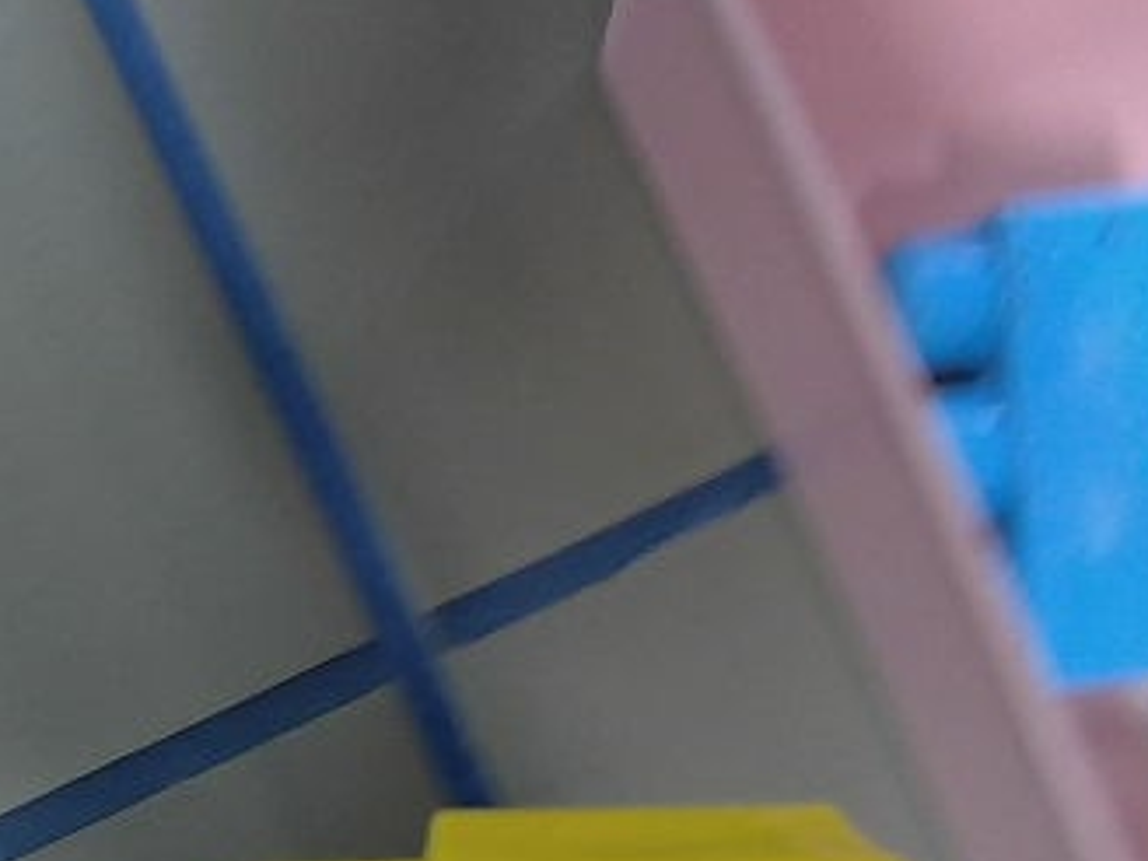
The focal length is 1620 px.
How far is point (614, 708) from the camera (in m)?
0.356
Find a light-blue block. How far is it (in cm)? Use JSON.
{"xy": [1048, 320], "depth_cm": 32.5}
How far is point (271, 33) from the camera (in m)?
0.347
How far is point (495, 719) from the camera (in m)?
0.354
